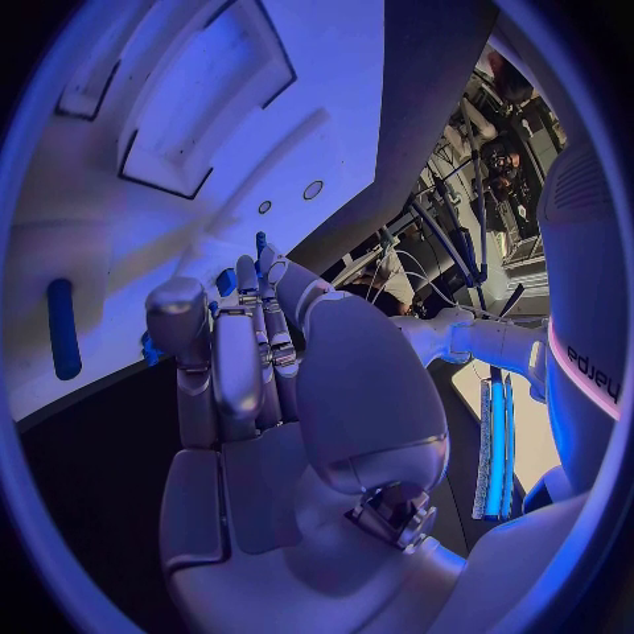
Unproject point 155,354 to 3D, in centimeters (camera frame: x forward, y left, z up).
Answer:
(17.9, 20.8, -4.1)

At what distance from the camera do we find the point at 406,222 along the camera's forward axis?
111.8 centimetres

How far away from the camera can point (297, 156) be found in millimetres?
107

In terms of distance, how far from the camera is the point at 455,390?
70.69 inches

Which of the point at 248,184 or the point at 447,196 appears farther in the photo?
the point at 447,196

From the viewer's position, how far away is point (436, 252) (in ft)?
3.820

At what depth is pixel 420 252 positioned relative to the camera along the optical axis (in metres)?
1.224

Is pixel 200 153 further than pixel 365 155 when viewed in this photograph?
No

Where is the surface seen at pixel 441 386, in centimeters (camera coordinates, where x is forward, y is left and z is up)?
(200.3, -179.4, -77.6)

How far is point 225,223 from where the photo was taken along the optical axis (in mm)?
123

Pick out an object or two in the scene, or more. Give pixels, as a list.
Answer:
- blue peg [62, 326]

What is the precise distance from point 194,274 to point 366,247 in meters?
1.591

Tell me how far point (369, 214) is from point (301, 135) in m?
0.321

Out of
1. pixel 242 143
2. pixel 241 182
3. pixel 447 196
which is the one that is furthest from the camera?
pixel 447 196

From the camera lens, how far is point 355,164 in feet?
0.536

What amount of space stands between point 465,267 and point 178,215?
742 millimetres

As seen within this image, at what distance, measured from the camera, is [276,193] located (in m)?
0.129

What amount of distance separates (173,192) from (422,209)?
638 mm
